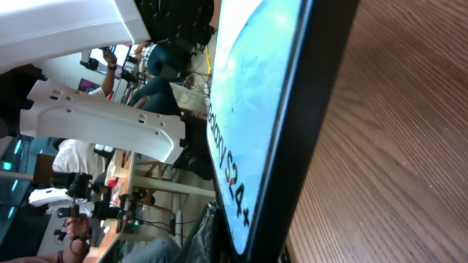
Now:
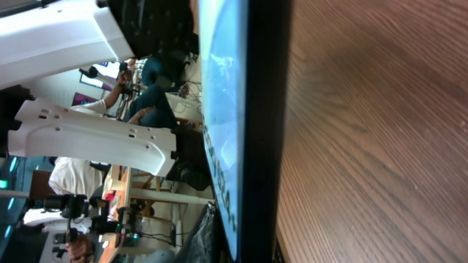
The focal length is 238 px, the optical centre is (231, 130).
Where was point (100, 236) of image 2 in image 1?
[102, 221]
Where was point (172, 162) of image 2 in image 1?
[181, 150]
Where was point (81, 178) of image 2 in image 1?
[84, 164]
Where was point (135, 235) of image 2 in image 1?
[136, 222]
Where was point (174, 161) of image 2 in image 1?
[183, 148]
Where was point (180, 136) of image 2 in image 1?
[190, 125]
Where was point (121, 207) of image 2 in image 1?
[123, 194]
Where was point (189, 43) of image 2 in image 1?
[206, 29]
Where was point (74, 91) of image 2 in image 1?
[80, 77]
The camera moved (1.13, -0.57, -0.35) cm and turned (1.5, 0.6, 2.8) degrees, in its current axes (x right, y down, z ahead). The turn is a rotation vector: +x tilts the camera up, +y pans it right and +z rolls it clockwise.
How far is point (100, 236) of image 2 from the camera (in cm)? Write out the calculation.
Match in image 1: (102, 221)
Lens distortion: small
With the camera's turn undone = (102, 221) rotated by (-1.5, -0.6, -2.8) degrees = (102, 235)
Parallax in x = 102 − 100 = 2 px, too small to triangulate
Depth by eye ≈ 134.9 cm
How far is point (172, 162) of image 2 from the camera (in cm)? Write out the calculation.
Match in image 1: (181, 150)
Lens distortion: small
With the camera's turn undone = (181, 150) rotated by (-1.5, -0.6, -2.8) degrees = (179, 159)
Parallax in x = 179 − 172 = 7 px, too small to triangulate
Depth by eye ≈ 36.7 cm
